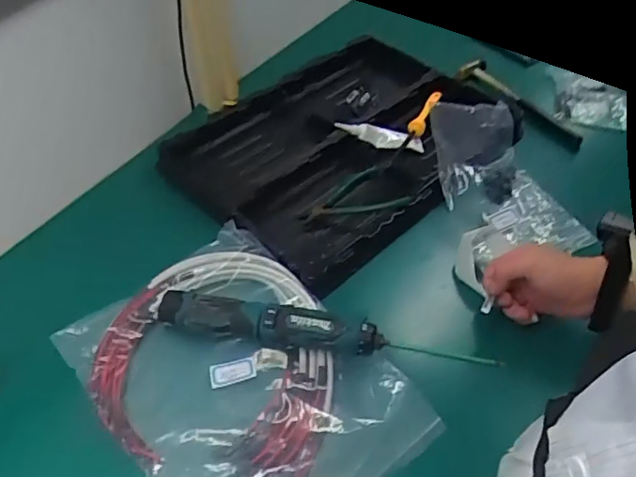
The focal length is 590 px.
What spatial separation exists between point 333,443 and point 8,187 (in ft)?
3.384

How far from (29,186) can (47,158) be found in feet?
0.449

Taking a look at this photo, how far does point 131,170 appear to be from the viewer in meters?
0.862

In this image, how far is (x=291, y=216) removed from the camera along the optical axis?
0.825 m

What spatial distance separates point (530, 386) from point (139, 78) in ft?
2.229

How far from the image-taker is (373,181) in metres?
0.881

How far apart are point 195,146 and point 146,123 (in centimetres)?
24.1

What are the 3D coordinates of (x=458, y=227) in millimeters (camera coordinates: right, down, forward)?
(198, -15, 823)

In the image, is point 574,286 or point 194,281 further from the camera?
point 194,281

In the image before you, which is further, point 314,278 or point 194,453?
point 314,278

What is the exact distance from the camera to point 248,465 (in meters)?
0.604

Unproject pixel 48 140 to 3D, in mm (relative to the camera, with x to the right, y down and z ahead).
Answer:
(-519, -189, 1131)

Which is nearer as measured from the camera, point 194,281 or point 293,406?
point 293,406

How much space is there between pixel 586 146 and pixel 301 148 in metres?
0.449

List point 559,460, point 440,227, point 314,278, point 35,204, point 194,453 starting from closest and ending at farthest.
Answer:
point 559,460
point 194,453
point 314,278
point 440,227
point 35,204

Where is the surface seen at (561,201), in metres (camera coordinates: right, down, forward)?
(0.355, -0.054, 0.857)

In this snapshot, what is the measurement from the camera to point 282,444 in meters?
0.610

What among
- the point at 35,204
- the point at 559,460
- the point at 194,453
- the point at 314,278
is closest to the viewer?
the point at 559,460

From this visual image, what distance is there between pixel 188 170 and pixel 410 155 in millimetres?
336

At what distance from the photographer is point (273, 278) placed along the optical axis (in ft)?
2.416

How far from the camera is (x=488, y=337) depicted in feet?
2.317

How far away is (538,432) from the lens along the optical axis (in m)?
0.530

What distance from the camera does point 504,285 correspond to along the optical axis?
673mm
